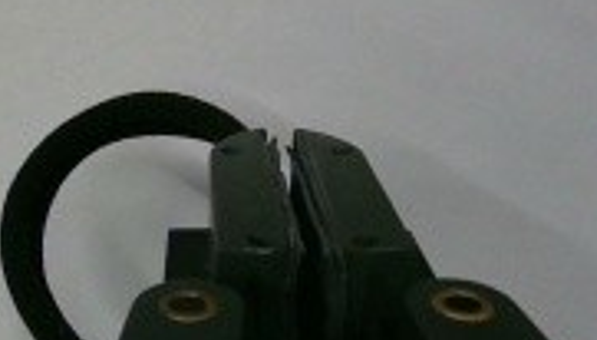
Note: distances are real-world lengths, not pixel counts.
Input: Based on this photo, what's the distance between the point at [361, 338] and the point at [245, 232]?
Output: Approx. 0.6 inches.
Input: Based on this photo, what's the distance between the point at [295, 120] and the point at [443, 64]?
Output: Approx. 1.2 inches.
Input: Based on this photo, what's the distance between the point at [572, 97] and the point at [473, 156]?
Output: Approx. 0.9 inches.
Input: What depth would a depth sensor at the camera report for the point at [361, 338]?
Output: Approx. 3.0 inches.
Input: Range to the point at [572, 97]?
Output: Approx. 5.4 inches.
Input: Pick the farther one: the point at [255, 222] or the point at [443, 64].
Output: The point at [443, 64].
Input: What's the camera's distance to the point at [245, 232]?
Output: Approx. 3.1 inches.
